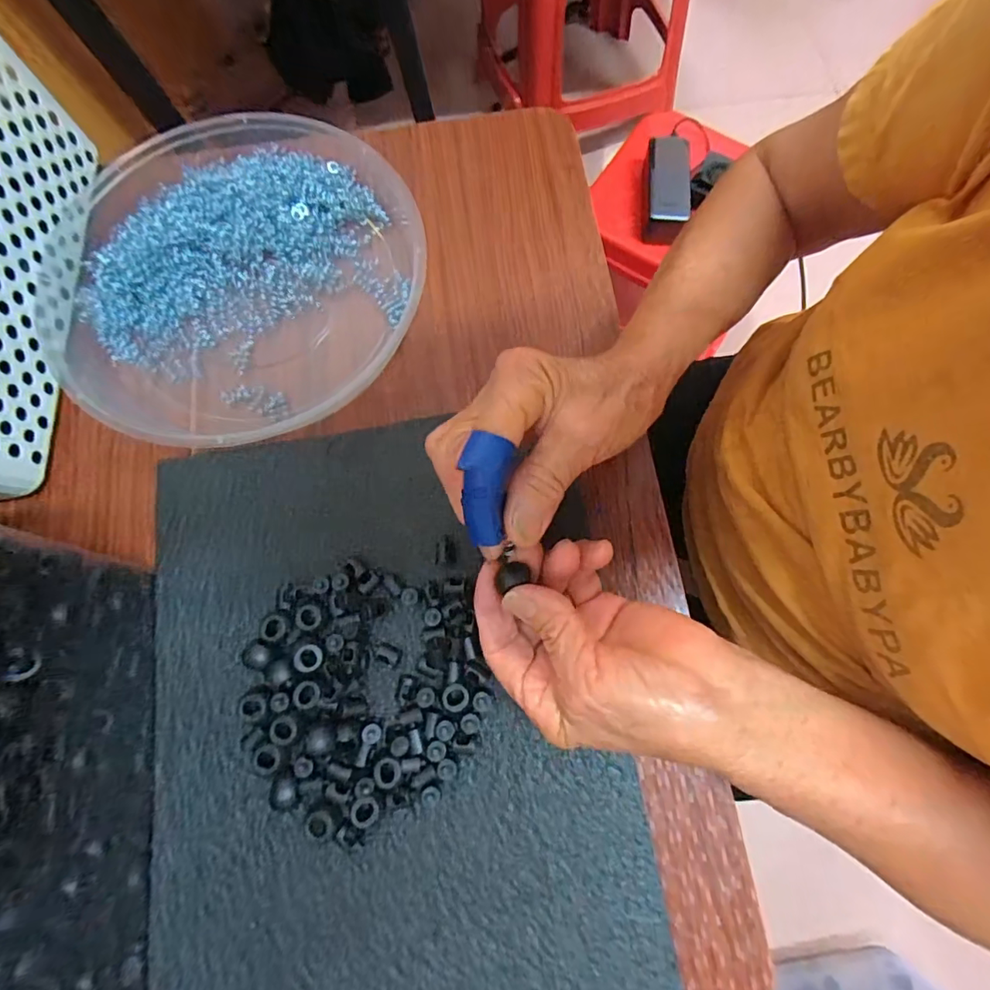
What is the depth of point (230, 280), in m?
0.315
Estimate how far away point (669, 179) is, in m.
0.638
